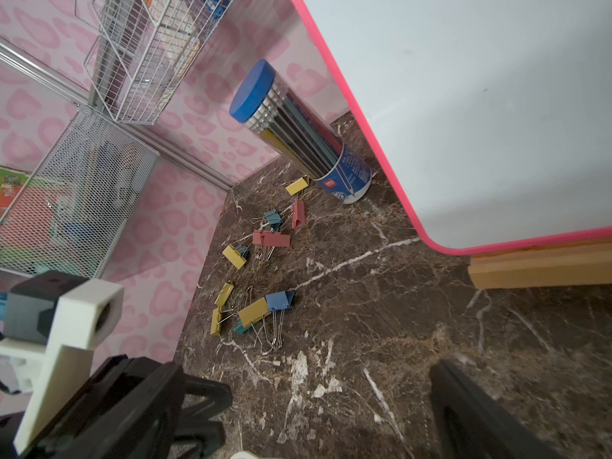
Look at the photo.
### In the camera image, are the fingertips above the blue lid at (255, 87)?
no

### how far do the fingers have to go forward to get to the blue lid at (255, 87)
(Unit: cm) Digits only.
23.2

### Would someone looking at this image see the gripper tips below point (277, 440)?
no

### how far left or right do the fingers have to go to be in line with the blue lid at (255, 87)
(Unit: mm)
50 to the left

